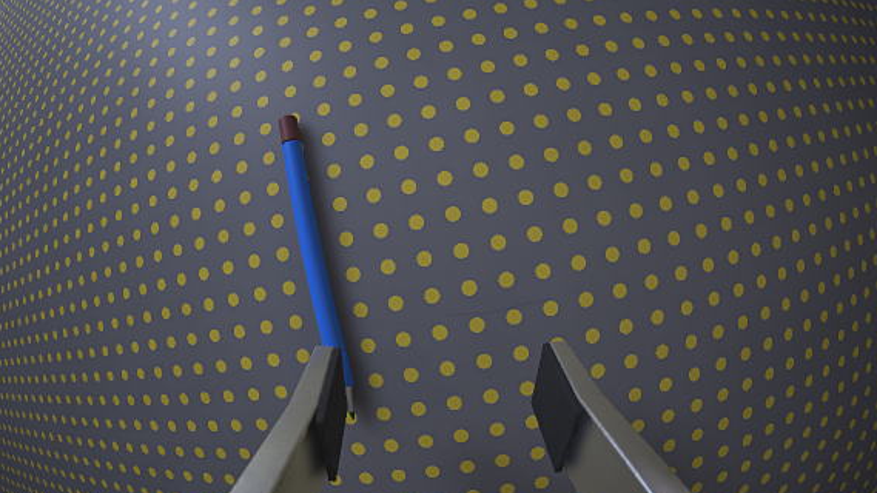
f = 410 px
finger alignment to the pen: left by 4.6 cm and up by 2.4 cm
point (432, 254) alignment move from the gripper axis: left by 0.1 cm and up by 2.1 cm
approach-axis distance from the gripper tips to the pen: 4.7 cm
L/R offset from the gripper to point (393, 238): left by 1.5 cm
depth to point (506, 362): 14.3 cm
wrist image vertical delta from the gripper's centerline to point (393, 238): up by 2.6 cm
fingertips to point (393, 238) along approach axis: 5.1 cm
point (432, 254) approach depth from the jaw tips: 4.6 cm
